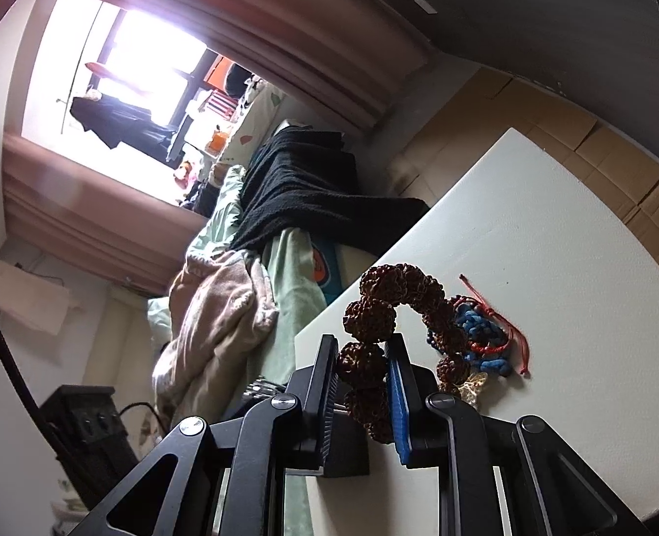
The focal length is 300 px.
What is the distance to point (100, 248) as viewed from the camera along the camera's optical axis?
6.027 ft

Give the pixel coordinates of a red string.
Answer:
(524, 352)

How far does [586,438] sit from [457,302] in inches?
6.09

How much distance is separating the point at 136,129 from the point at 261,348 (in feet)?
6.63

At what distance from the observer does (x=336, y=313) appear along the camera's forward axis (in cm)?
41.3

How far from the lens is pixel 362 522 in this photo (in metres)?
0.23

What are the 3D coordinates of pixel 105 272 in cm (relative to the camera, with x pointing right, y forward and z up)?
(-183.8, 199.0, -4.1)

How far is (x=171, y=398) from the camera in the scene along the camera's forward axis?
0.82 meters

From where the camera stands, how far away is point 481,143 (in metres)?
0.86

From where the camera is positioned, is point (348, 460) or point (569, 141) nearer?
point (348, 460)

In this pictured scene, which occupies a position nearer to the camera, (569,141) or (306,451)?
(306,451)

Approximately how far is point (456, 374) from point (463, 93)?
1.27 meters

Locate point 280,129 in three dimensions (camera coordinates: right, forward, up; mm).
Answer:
(-250, 1364, 673)

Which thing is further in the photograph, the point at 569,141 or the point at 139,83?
the point at 139,83

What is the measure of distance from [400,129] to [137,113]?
1.94 meters

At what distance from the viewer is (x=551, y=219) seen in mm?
195

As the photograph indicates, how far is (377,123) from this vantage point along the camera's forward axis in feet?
5.00

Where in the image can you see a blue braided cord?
(485, 337)

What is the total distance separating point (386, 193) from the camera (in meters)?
1.23
